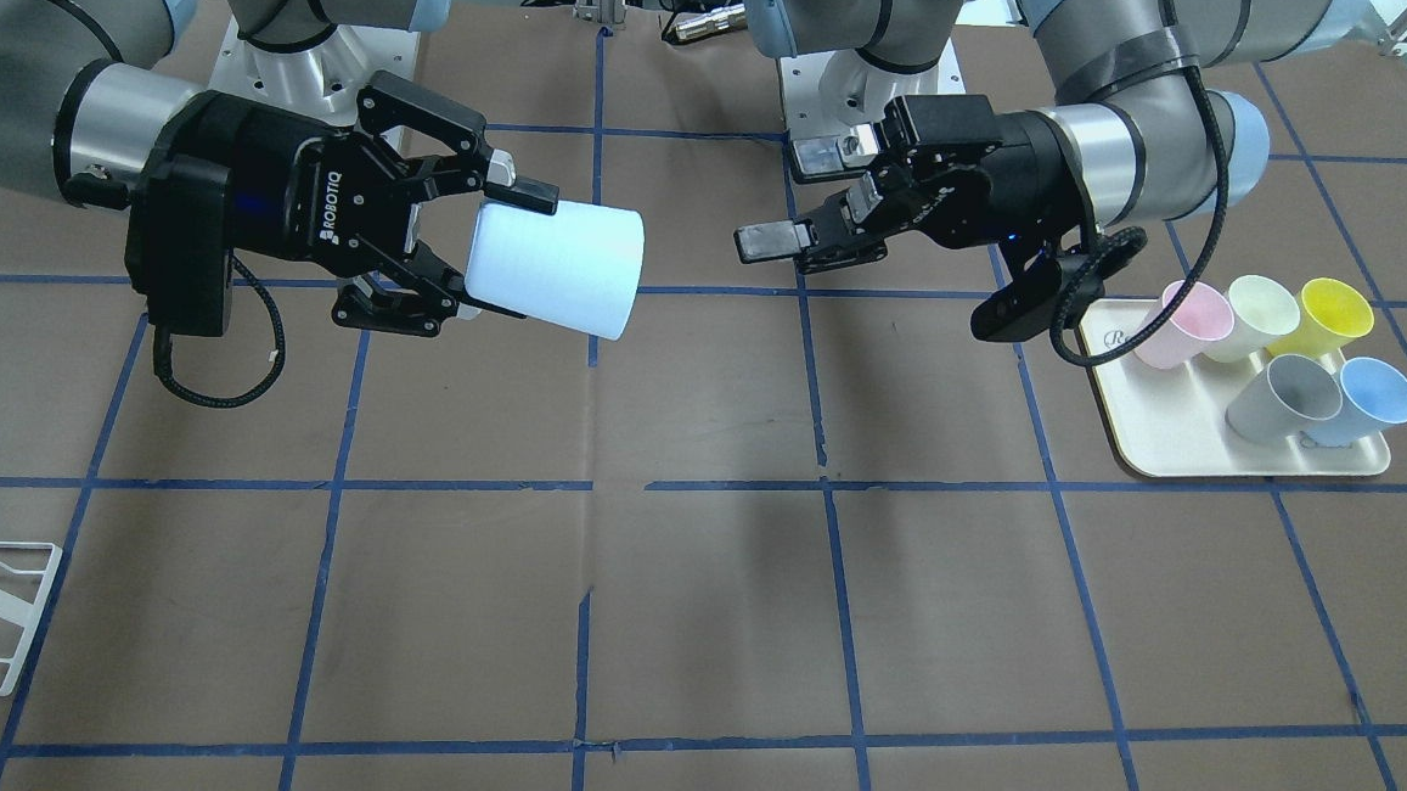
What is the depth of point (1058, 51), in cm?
53.8
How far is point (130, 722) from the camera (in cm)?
72.2
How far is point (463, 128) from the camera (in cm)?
42.5
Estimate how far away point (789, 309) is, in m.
0.969
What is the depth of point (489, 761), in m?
0.722
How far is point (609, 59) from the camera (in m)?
1.156
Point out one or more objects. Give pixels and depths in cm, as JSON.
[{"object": "white wire cup rack", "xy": [6, 582], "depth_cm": 77.3}, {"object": "grey plastic cup", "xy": [1289, 390], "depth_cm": 88.7}, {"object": "pale green plastic cup", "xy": [1261, 310], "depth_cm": 93.2}, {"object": "yellow plastic cup", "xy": [1332, 314], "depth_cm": 93.5}]
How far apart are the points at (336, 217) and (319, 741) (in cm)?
50.7
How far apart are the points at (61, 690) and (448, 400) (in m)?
0.415
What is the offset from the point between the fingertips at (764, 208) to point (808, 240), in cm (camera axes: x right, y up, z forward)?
3.3, -1.0, 5.3
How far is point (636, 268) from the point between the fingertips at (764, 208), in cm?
7.9
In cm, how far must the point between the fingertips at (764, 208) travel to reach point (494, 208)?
14.4
